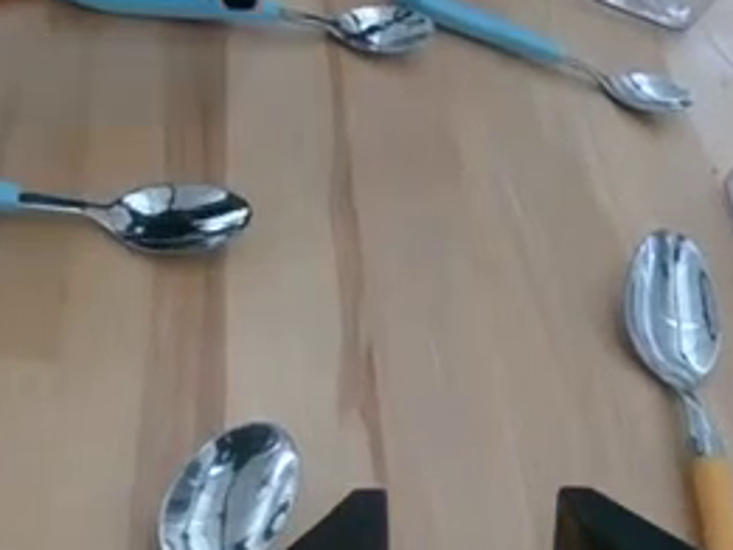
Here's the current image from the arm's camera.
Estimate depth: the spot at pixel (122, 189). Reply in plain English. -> 11.7 in, roughly.
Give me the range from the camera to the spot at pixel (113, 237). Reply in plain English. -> That's 11.2 in.
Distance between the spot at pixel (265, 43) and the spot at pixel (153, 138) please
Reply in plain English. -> roughly 3.2 in
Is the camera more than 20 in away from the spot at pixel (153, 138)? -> no
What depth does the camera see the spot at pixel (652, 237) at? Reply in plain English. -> 13.8 in or so.
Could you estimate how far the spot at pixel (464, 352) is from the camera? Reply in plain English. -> Maybe 12.0 in.
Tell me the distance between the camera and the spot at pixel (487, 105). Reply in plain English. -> Looks like 15.8 in.
